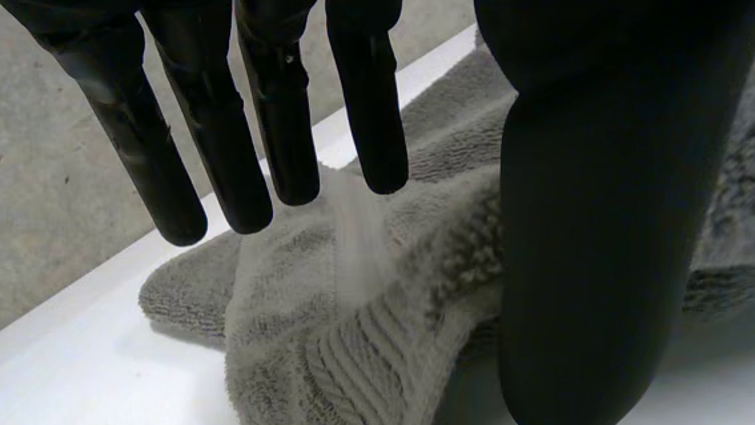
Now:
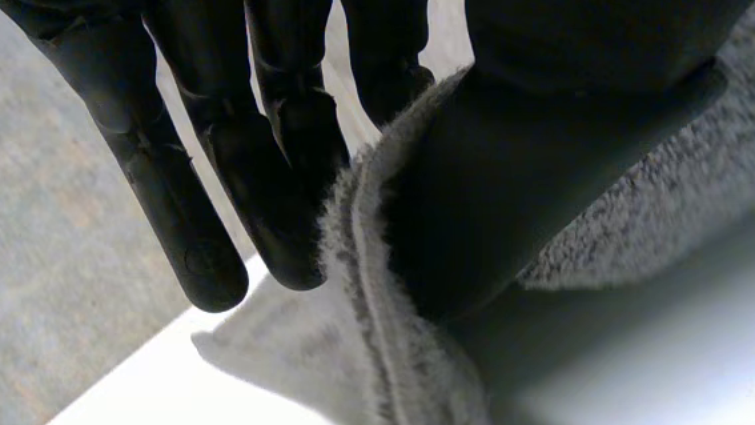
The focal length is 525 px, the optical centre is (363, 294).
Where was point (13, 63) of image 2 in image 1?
out of view
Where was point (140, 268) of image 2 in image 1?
[11, 250]
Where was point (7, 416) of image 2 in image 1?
out of view
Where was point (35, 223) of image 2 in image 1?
out of view
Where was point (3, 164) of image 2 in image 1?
out of view
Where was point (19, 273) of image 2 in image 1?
out of view
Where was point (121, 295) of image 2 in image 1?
out of view
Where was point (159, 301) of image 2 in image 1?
[29, 283]
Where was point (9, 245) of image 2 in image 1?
out of view
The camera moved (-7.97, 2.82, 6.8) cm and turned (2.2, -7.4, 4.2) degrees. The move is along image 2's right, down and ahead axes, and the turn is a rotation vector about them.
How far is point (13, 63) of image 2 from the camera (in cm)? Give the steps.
In image 1: out of view, so can't triangulate
Depth ≈ 48.8 cm
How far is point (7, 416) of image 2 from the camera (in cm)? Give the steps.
In image 1: out of view, so can't triangulate
Depth ≈ 53.8 cm
